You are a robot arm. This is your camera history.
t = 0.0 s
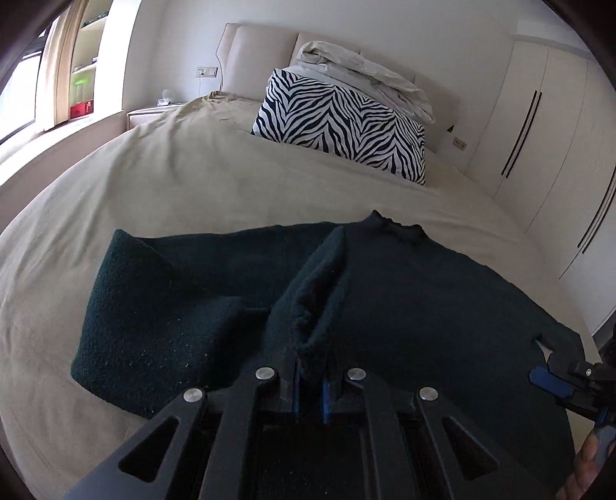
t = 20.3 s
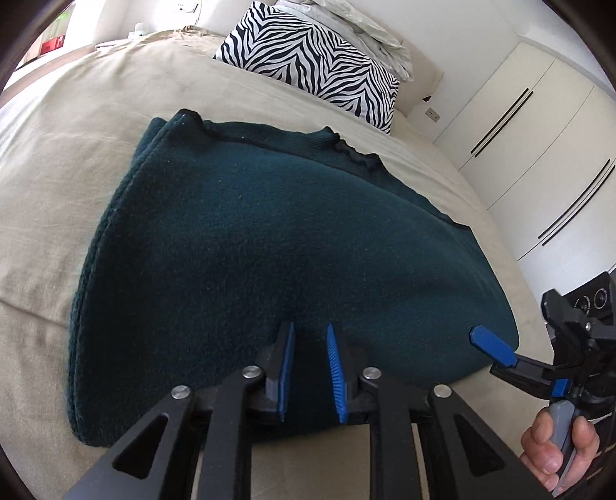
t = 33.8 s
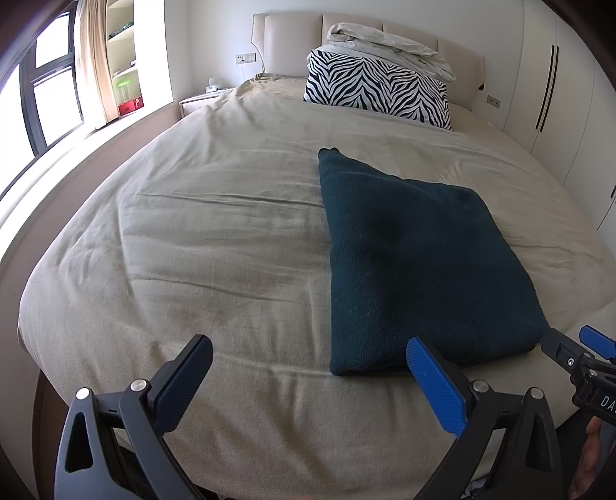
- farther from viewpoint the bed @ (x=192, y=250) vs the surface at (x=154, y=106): the surface at (x=154, y=106)
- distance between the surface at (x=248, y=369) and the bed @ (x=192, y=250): 144 mm
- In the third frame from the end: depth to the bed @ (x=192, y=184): 328 mm
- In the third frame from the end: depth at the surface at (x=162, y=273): 174 mm
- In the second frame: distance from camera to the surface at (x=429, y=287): 193 mm
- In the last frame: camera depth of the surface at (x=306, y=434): 133 mm
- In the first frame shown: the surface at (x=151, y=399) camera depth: 106 mm
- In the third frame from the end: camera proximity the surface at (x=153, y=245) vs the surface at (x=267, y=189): the surface at (x=153, y=245)
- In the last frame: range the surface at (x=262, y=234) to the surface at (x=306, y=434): 200 mm
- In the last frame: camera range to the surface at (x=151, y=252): 231 mm
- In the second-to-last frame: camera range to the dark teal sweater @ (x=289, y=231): 148 mm
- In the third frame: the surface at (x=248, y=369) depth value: 162 mm
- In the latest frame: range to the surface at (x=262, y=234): 256 mm
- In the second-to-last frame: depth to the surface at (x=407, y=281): 181 mm
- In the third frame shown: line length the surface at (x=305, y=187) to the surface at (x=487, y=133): 1197 mm
